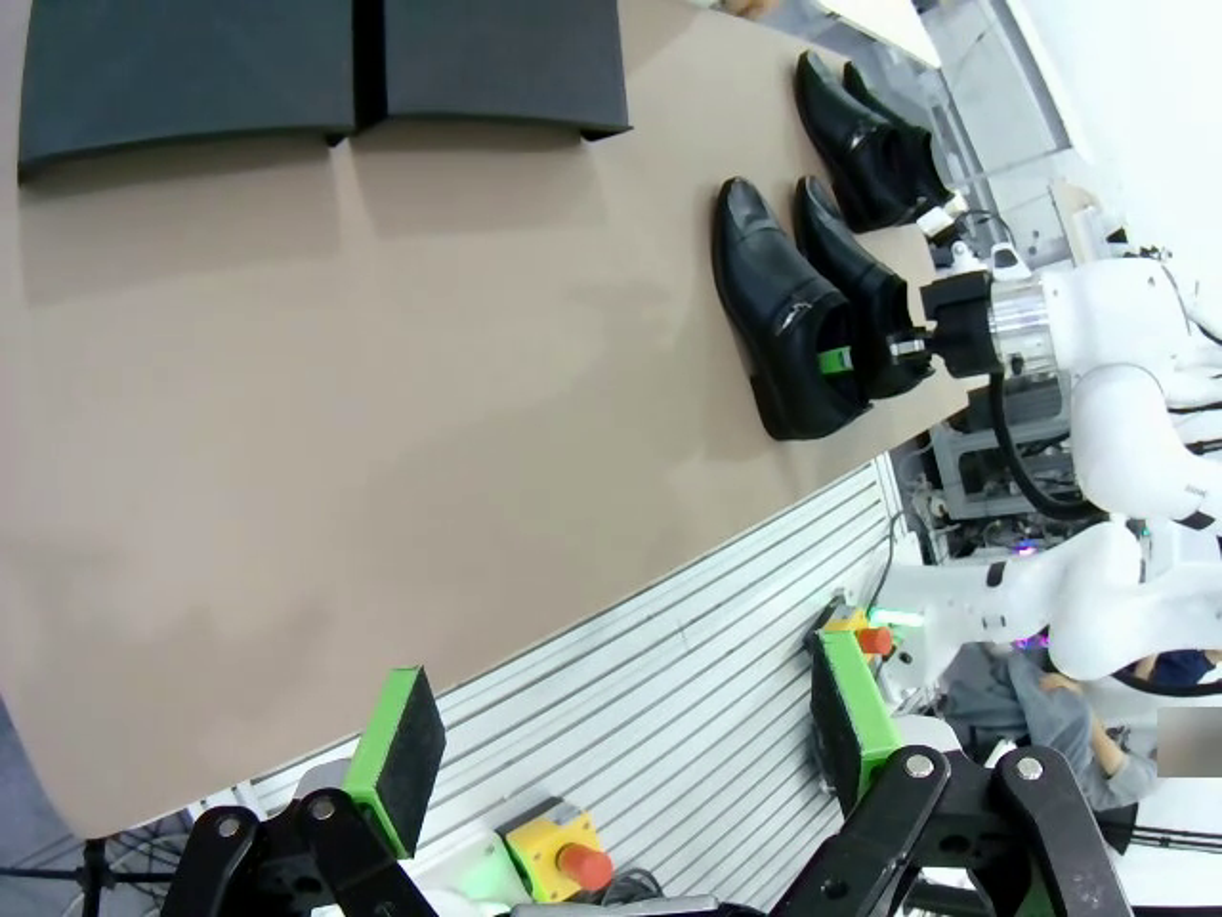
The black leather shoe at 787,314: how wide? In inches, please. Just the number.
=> 4
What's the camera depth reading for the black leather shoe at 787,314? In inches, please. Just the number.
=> 24
